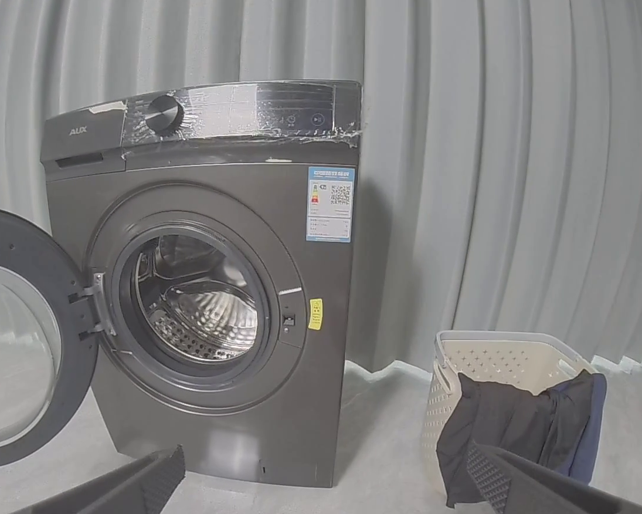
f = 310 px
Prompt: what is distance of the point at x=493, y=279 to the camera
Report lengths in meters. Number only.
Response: 1.012

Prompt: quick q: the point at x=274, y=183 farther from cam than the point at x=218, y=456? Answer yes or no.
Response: no

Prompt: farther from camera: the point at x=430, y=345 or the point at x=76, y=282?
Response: point at x=430, y=345

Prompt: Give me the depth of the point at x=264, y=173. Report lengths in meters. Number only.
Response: 0.447

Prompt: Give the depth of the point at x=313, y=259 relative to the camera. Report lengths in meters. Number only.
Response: 0.475

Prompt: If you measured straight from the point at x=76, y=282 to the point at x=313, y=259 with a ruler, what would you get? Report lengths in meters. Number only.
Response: 0.435

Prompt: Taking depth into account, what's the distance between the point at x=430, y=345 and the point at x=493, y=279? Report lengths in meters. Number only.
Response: 0.343

